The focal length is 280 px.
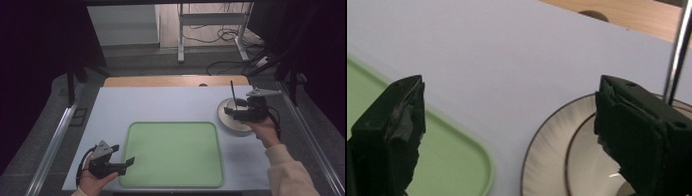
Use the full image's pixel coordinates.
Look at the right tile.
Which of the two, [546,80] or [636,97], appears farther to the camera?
[546,80]

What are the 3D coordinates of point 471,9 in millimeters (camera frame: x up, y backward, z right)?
(129, -391, -70)

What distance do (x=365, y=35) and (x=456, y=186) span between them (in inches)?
10.36

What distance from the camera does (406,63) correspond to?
13.19 inches

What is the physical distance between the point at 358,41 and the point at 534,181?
0.306 metres

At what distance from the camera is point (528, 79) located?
0.316 m

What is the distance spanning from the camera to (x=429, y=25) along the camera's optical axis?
374mm

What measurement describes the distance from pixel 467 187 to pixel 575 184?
10.8cm

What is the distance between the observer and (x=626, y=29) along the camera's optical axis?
35.5 centimetres

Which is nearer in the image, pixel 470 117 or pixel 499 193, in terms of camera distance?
pixel 499 193

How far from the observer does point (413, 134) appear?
0.276ft

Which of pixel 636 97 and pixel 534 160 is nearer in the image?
pixel 636 97

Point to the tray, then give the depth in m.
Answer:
(472, 168), 0.255 m

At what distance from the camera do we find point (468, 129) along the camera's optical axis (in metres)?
0.282

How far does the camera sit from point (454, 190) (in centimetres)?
24.5

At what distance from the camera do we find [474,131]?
0.919 ft

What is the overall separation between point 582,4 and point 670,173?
1.257 ft

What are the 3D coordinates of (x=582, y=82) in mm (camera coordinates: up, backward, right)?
(18, -313, 69)
